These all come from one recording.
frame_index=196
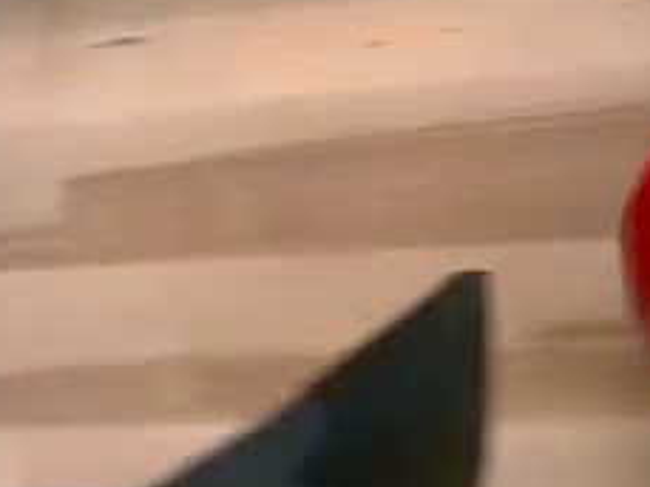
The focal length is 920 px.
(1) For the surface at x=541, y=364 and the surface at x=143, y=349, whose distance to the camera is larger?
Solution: the surface at x=143, y=349
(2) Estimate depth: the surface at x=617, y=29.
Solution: about 224mm
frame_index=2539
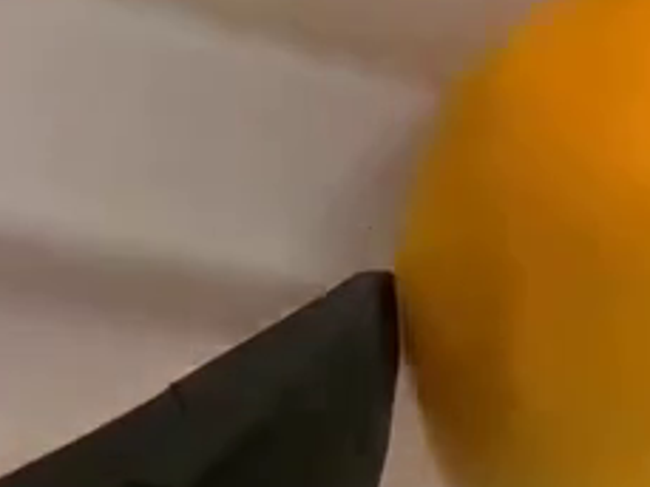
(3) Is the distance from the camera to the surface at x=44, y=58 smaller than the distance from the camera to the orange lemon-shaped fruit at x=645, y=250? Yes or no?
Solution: no
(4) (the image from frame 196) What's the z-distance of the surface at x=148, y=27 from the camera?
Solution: about 287mm
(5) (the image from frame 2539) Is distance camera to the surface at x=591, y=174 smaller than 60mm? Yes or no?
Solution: no
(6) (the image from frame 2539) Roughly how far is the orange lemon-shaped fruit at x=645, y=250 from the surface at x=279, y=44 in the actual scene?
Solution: about 58mm
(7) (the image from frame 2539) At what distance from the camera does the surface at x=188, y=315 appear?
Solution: about 148mm
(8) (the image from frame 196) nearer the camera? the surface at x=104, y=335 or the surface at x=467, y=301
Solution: the surface at x=467, y=301
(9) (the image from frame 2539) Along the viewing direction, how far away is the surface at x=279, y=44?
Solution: about 124mm
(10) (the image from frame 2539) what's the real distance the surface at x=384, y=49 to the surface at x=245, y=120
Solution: about 21mm
